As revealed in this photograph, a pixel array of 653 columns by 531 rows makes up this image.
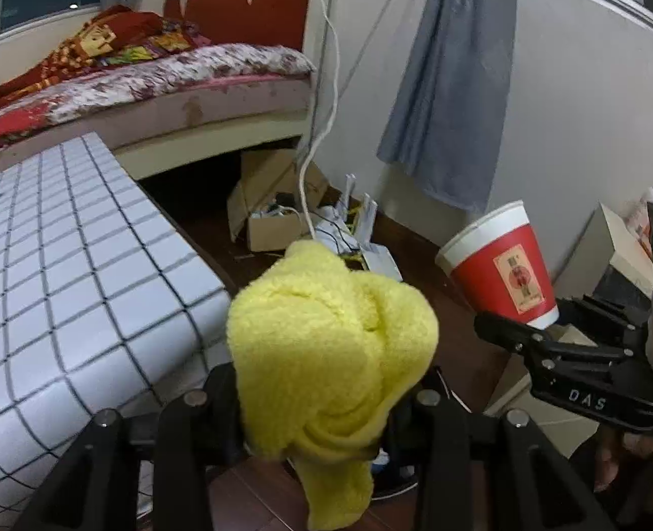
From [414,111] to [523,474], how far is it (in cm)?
73.6

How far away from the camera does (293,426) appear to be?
74 mm

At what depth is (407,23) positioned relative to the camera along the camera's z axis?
0.644 m

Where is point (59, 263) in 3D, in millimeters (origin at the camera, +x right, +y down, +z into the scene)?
(-218, 0, 185)

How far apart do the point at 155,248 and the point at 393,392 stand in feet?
0.674

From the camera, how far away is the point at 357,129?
36.72 inches

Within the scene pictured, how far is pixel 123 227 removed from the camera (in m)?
0.227

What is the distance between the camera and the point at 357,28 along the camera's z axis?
0.744m

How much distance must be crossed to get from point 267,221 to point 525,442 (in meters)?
0.835

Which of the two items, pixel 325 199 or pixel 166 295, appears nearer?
pixel 166 295

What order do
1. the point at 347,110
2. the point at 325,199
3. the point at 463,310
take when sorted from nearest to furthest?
the point at 463,310 → the point at 347,110 → the point at 325,199

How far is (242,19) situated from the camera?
3.040 feet

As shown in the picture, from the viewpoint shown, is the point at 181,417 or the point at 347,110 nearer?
the point at 181,417

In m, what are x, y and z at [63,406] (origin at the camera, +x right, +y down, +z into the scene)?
(-0.153, 0.085, 0.118)

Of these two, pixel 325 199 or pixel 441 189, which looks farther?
pixel 325 199

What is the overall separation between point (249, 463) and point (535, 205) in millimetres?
867

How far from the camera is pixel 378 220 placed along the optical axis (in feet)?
3.381

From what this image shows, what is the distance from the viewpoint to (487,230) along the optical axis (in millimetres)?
172

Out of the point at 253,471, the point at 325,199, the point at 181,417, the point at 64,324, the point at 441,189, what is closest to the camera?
the point at 181,417

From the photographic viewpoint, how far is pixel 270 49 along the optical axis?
2.454 ft

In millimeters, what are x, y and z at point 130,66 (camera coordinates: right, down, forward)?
(-810, -834, 898)

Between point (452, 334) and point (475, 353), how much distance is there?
84 millimetres

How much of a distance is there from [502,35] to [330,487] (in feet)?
2.327
